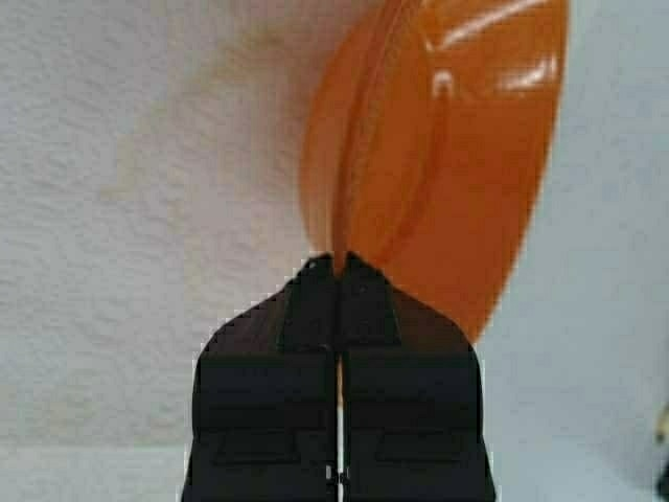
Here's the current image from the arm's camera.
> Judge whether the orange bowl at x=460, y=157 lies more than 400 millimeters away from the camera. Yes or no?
No.
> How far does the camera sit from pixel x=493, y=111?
255 millimeters.
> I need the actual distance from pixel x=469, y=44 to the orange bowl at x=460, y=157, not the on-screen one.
42 millimeters.
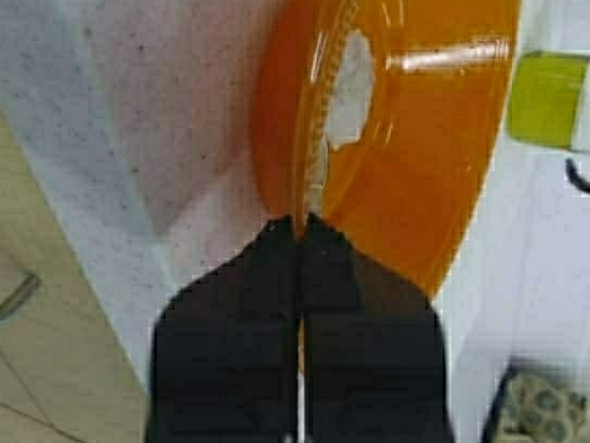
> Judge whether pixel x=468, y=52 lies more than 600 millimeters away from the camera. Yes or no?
No.
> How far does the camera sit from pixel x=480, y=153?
278 millimeters.
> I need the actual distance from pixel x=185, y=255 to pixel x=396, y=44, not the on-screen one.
119 millimeters.
